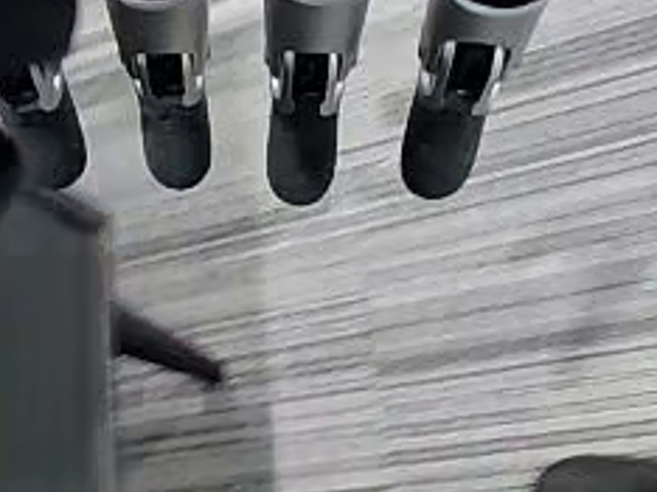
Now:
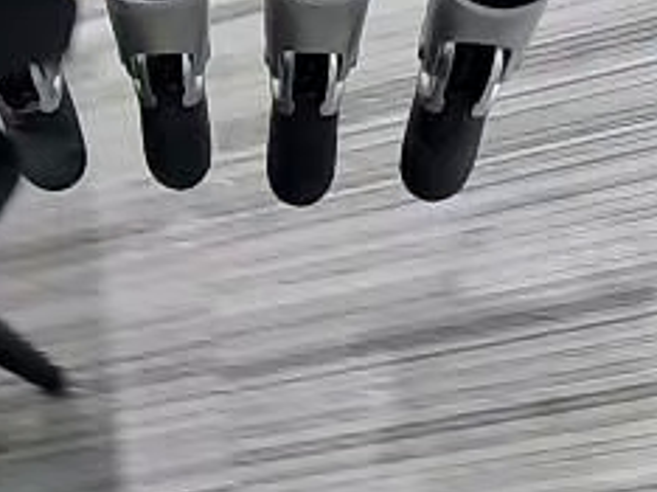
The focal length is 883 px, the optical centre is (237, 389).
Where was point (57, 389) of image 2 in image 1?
[216, 380]
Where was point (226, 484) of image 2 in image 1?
[379, 483]
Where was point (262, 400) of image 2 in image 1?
[420, 397]
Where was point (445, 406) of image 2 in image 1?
[623, 411]
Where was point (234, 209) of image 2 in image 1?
[395, 188]
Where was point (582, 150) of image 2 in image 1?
out of view
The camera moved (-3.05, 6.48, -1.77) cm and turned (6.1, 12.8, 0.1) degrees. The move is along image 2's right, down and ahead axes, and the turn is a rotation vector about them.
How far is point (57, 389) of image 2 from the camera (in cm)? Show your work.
Match in image 1: (216, 380)
Lens distortion: small
Corrected for the turn = (216, 380) rotated by (-6.1, -12.8, -0.1) degrees = (13, 476)
Disparity in y = 476 - 389 = 87 px
Pixels from centre = 476 - 389 = 87 px
Depth = (focal length * move down - pixels from centre * move ahead) / disparity = (883 * 6.48 - 87 * (-1.77)) / 87 = (5721.84 - (-153.99)) / 87 = 5875.83 / 87 = 67.5 cm
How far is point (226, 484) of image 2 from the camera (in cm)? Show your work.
Match in image 1: (379, 483)
Lens distortion: small
Corrected for the turn = (379, 483) rotated by (-6.1, -12.8, -0.1) degrees = (181, 578)
Disparity in y = 578 - 484 = 94 px
Pixels from centre = 578 - 389 = 189 px
Depth = (focal length * move down - pixels from centre * move ahead) / disparity = (883 * 6.48 - 189 * (-1.77)) / 94 = (5721.84 - (-334.53)) / 94 = 6056.37 / 94 = 64.4 cm
